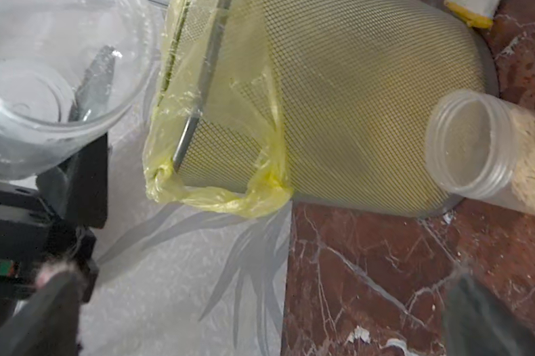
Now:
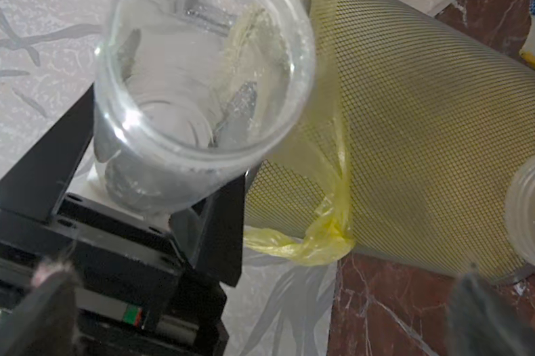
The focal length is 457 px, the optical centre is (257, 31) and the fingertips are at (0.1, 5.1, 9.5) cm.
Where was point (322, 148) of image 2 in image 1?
[255, 104]
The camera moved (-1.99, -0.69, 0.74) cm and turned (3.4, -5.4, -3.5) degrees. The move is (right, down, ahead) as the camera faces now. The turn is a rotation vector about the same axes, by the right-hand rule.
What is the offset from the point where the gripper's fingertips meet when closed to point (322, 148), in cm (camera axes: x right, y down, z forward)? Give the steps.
Match in image 1: (255, 104)
Lens distortion: small
Without the rotation = (255, 104) rotated by (-3.4, 5.4, 3.5) degrees = (293, 133)
Shift in x = 293 - 322 = -29 px
Pixels from centre = 293 - 257 = 36 px
Depth = (focal length × move right - pixels from centre × move ahead) / shift = (457 × (-1.99) - 36 × 0.74) / (-29) = (-909.43 - 26.64) / (-29) = -936.07 / (-29) = 32.3 cm
Right of the camera ≈ 4.5 cm
Down from the camera ≈ 7.7 cm
Offset = (right, down, depth) - fingertips = (4.5, 7.7, 32.3) - (0.1, 5.1, 9.5) = (4.4, 2.6, 22.8) cm
Between the fingers? no
